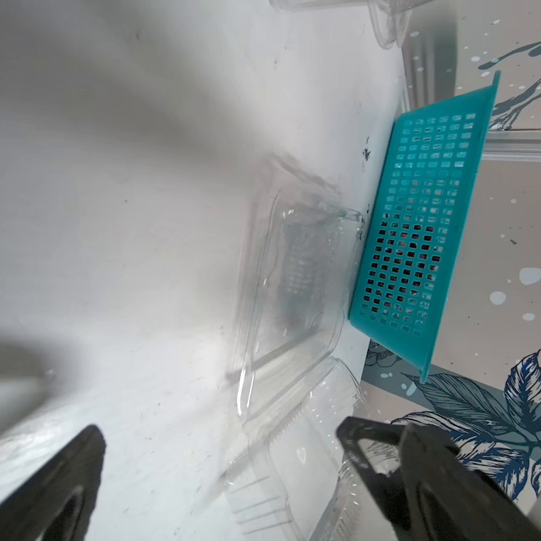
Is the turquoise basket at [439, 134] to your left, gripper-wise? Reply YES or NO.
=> NO
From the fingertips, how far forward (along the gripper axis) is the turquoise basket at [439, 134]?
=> Around 13.3 in to go.
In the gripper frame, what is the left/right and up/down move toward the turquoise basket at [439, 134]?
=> Shift 9.1 in right and 2.1 in up.
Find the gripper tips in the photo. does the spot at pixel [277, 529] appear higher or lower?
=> The spot at pixel [277, 529] is lower in the photo.
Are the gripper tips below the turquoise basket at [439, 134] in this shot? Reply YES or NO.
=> YES.
